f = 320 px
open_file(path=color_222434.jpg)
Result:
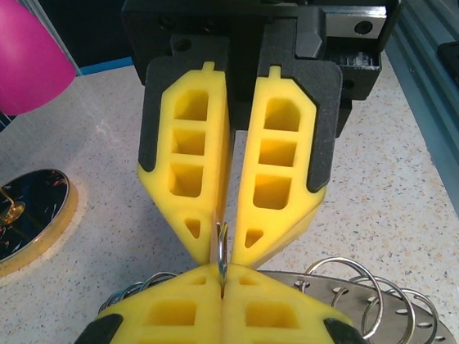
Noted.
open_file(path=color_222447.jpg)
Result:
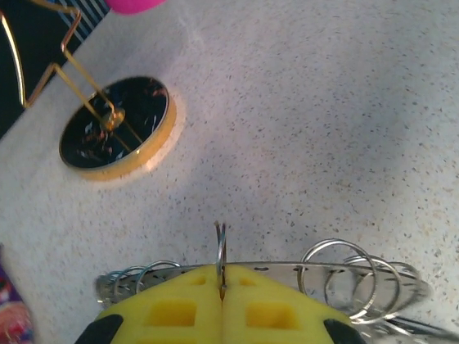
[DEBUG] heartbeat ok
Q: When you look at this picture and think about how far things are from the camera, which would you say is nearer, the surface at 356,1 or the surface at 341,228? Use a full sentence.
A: In this photo, of the surface at 356,1 and the surface at 341,228, the one closer to the camera is the surface at 341,228.
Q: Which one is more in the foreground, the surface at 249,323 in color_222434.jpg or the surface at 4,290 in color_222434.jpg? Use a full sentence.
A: In the comparison between the surface at 249,323 in color_222434.jpg and the surface at 4,290 in color_222434.jpg, the closer to the camera is the surface at 249,323 in color_222434.jpg.
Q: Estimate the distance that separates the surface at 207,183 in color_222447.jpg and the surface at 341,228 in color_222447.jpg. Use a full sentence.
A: The actual distance between the surface at 207,183 in color_222447.jpg and the surface at 341,228 in color_222447.jpg is close to 131 millimeters.
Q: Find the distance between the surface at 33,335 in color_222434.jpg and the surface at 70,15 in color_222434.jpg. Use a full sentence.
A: As the crow flies, the surface at 33,335 in color_222434.jpg to the surface at 70,15 in color_222434.jpg is 665 millimeters.
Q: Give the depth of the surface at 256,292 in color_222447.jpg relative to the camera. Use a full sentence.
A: The distance from the camera to the surface at 256,292 in color_222447.jpg is 75 millimeters.
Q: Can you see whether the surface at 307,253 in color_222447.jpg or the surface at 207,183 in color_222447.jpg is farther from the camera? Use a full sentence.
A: Of the surface at 307,253 in color_222447.jpg and the surface at 207,183 in color_222447.jpg, the camera is farther from the surface at 207,183 in color_222447.jpg.
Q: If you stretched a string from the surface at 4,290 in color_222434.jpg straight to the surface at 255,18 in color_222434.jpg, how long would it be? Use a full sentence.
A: From the surface at 4,290 in color_222434.jpg to the surface at 255,18 in color_222434.jpg it is 376 millimeters.
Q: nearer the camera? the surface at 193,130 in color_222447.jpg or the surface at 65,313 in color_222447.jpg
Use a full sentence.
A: Of the surface at 193,130 in color_222447.jpg and the surface at 65,313 in color_222447.jpg, the one in front from the camera's view is the surface at 65,313 in color_222447.jpg.
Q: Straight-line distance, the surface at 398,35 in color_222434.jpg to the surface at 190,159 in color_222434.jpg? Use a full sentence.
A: The real-world distance between the surface at 398,35 in color_222434.jpg and the surface at 190,159 in color_222434.jpg is approximately 511 millimeters.
